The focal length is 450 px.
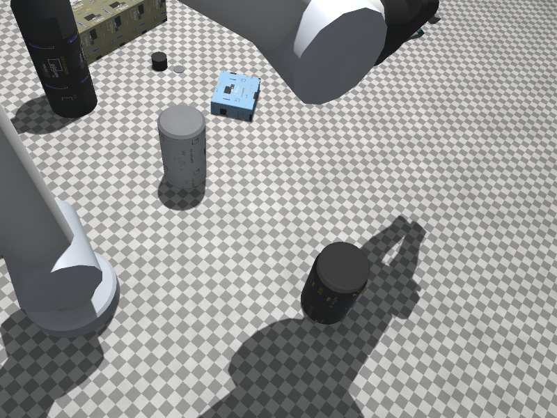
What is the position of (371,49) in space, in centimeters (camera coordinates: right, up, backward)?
(7.2, 12.3, -34.8)

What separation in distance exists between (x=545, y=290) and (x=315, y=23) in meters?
0.60

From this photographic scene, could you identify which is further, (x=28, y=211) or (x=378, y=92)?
(x=378, y=92)

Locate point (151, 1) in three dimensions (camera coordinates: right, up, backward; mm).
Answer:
(-244, 399, -868)

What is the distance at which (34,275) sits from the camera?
44.2 cm

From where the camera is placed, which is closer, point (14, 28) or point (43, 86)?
point (43, 86)

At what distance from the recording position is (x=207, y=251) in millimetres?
655

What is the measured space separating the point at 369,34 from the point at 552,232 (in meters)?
0.60

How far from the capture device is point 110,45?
84.9 cm

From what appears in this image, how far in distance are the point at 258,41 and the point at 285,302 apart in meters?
0.39

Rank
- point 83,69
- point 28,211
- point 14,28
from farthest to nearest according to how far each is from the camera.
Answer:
point 14,28 > point 83,69 > point 28,211

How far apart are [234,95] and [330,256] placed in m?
0.39

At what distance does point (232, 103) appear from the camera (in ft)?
2.58

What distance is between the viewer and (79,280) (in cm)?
48.1

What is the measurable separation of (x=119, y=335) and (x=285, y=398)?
0.22 meters

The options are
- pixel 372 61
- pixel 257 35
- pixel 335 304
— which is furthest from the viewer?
pixel 335 304

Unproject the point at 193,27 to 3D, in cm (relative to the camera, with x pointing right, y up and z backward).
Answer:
(-17.6, 37.4, -93.3)

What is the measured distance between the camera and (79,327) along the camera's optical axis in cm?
54.4

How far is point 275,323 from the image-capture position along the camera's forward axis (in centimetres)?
60.9

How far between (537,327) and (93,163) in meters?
0.71

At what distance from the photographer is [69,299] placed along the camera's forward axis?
1.642ft

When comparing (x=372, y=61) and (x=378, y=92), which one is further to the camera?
(x=378, y=92)

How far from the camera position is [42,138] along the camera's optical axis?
73.1 centimetres
